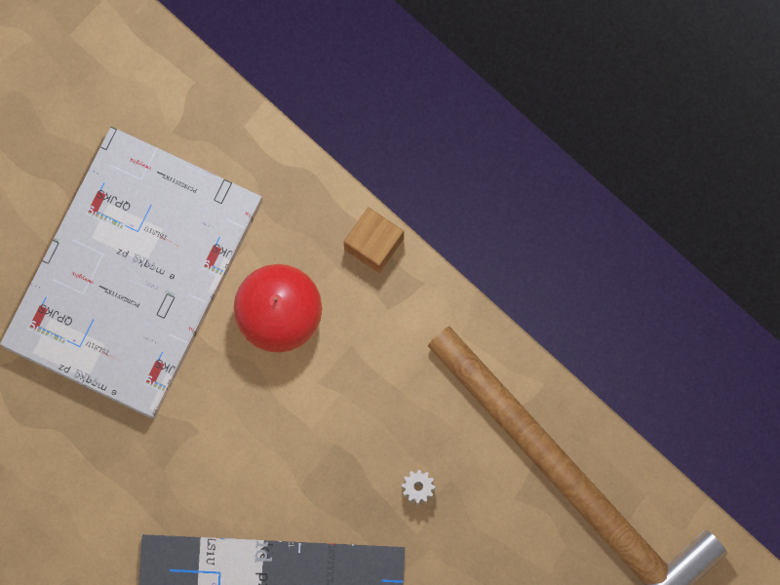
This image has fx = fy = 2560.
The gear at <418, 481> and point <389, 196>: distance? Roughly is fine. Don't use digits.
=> three feet
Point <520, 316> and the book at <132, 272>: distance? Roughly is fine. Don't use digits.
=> three feet
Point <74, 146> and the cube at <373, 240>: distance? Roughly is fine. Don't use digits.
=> one foot
